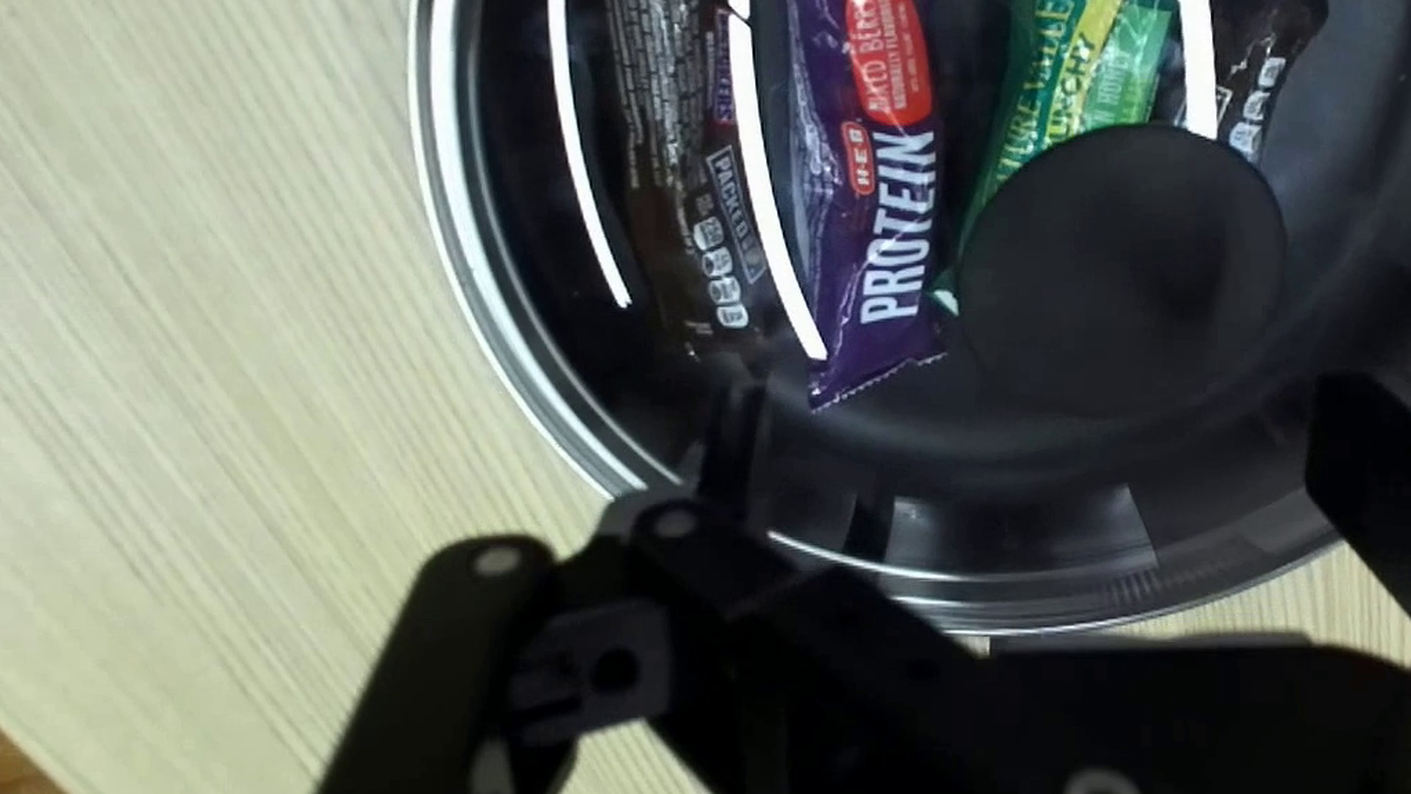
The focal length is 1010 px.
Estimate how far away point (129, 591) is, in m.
0.37
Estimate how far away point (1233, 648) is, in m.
0.10
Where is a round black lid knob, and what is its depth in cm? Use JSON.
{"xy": [1125, 263], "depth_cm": 18.2}
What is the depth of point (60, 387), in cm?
32.7
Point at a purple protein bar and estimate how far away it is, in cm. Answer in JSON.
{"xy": [884, 180], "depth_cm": 26.6}
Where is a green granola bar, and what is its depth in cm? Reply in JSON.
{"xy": [1083, 14], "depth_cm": 24.0}
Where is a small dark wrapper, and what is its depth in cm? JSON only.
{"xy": [1263, 69], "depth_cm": 27.4}
